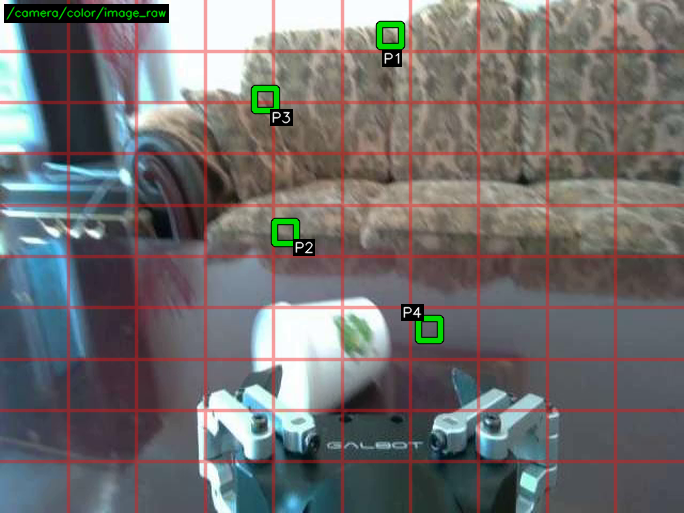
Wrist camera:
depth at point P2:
1.1 m
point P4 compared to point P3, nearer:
point P4
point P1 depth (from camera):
1.5 m
